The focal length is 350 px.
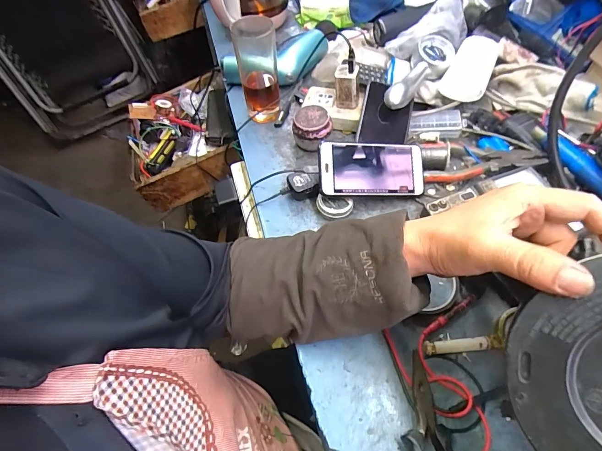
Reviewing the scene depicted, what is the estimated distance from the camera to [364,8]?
69.9 cm

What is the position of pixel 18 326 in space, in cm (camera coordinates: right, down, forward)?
(-15.4, 5.5, 18.8)

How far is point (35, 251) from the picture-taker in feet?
0.709

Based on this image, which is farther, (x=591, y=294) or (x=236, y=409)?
(x=236, y=409)

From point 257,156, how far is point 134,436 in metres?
0.446

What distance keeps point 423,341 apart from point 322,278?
0.154 meters

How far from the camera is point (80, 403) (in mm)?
201

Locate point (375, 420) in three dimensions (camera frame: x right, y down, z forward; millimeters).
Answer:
(75, 198, 350)

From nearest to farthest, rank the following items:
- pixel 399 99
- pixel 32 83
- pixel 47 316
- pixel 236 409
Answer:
1. pixel 47 316
2. pixel 236 409
3. pixel 399 99
4. pixel 32 83

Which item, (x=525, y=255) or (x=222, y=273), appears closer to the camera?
(x=525, y=255)

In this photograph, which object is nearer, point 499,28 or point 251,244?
point 251,244

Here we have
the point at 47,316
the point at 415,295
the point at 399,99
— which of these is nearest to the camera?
the point at 47,316

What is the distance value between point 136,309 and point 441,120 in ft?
1.691

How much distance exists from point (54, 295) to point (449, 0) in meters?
0.740

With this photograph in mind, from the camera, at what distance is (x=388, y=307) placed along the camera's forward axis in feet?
1.017

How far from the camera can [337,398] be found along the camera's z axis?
1.190ft

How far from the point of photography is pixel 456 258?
25.8 centimetres

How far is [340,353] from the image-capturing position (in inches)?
15.31

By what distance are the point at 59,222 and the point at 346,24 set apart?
0.704 meters

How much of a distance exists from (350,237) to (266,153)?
0.999 ft

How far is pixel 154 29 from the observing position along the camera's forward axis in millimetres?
1214

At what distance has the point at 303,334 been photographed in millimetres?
352

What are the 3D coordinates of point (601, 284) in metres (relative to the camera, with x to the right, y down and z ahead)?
(0.176, 0.034, 0.202)
